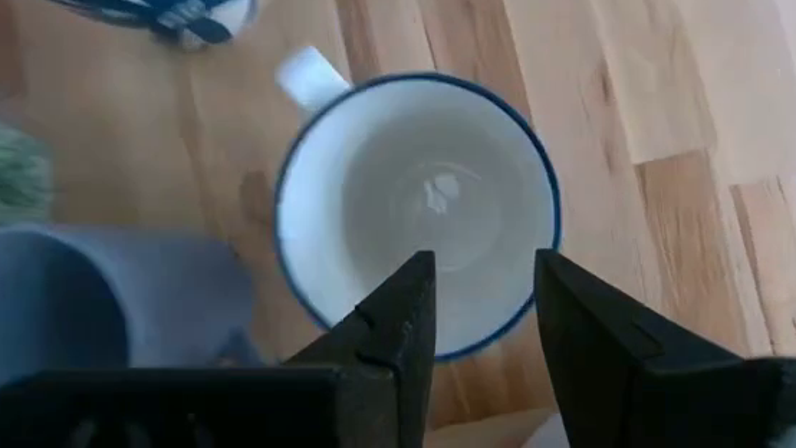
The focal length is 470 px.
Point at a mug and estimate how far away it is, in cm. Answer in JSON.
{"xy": [417, 173], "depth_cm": 15.6}
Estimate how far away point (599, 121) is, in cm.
24.1
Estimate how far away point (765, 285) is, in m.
0.23
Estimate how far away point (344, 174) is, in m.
0.15
